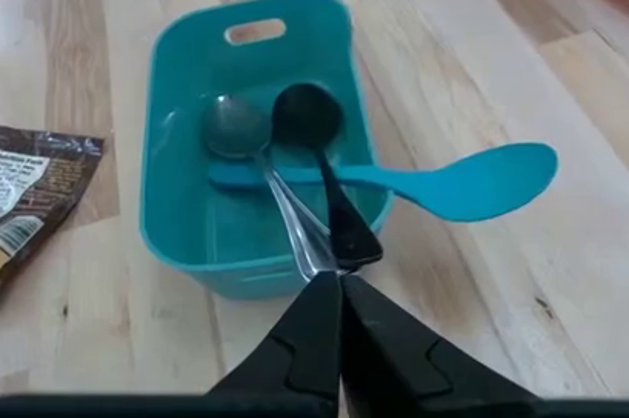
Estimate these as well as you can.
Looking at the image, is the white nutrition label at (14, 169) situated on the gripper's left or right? left
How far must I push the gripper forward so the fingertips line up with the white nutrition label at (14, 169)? 0.204 m
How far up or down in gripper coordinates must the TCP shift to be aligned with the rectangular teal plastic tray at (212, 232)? 0.048 m down
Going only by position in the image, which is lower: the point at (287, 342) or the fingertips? the point at (287, 342)
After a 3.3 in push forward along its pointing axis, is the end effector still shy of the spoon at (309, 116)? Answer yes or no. yes
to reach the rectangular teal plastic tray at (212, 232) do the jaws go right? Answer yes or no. no
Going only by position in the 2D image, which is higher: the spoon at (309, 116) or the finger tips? the spoon at (309, 116)
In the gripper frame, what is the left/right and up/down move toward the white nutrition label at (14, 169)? 0.185 m left, 0.030 m down
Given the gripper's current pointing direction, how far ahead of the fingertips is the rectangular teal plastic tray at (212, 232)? 0.145 m
